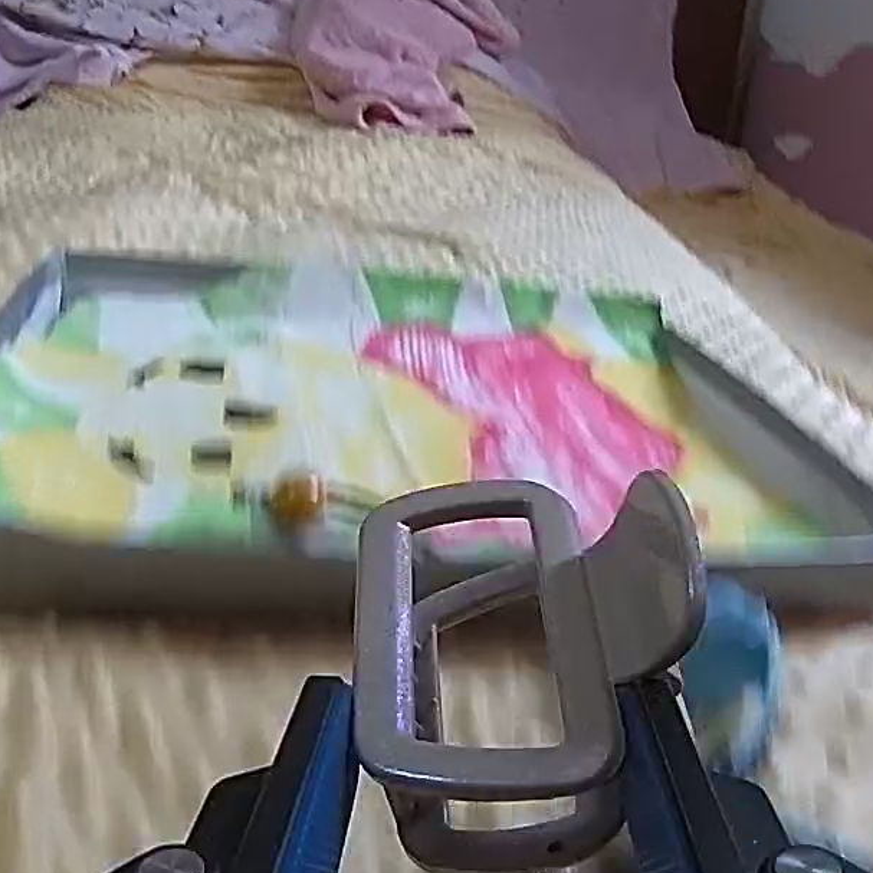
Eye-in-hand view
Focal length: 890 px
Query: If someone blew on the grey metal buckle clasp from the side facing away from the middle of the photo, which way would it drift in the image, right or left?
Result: left
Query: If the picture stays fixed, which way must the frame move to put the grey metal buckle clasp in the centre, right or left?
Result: right
